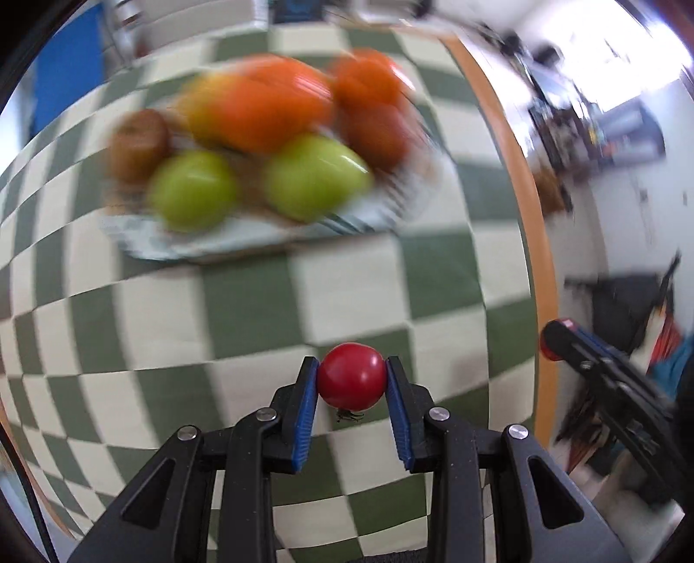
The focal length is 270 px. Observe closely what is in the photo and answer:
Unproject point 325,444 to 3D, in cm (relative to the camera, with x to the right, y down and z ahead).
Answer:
(-2.0, 12.9, 20.3)

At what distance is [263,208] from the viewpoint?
17.7 centimetres

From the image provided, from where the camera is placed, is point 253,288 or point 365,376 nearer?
point 365,376

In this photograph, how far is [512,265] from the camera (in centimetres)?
24.7

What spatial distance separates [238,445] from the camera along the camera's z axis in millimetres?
61

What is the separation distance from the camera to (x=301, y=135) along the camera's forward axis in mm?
136

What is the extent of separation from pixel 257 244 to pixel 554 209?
1522 millimetres

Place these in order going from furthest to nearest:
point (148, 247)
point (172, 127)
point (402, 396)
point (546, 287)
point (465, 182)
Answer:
point (546, 287) > point (465, 182) > point (148, 247) > point (172, 127) > point (402, 396)

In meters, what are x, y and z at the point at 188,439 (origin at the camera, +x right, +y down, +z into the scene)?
(-0.047, 0.042, 0.059)

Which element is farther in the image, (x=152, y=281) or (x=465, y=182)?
(x=465, y=182)

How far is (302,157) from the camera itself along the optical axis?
0.15 metres

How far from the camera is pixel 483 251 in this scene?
0.783 feet

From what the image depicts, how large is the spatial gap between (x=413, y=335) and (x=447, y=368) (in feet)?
0.16

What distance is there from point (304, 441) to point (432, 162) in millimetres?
251

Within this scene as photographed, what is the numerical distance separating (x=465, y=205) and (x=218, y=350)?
0.26m

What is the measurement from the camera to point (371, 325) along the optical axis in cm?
21.3

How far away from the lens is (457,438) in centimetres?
6.2

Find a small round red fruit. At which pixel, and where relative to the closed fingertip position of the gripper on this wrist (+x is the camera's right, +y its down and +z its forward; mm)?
(351, 382), offset (1, 2, -24)
